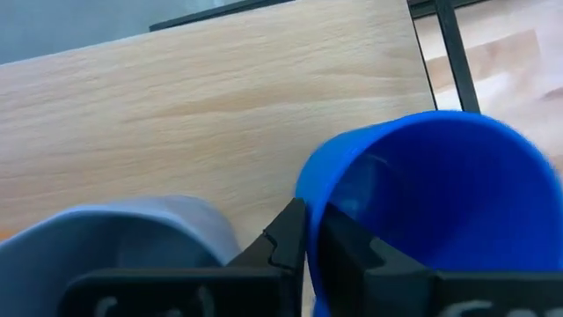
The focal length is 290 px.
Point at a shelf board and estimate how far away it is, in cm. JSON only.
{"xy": [219, 97], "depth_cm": 18.0}
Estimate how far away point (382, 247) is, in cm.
6.7
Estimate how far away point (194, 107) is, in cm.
17.8
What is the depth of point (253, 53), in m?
0.183
